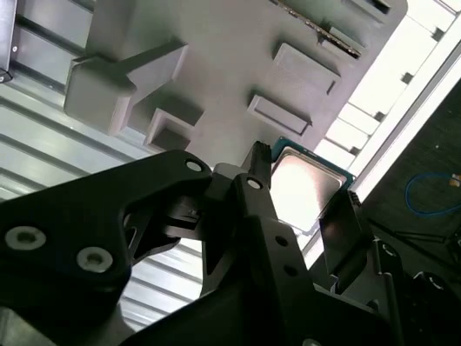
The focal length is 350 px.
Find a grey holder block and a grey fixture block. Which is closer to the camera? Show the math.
Grey holder block: pixel (105, 89), depth ≈ 16.9 cm
Grey fixture block: pixel (297, 63), depth ≈ 28.2 cm
Comparison: 16.9 < 28.2
Answer: grey holder block
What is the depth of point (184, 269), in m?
0.428
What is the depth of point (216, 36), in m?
0.281
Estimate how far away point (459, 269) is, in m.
1.196
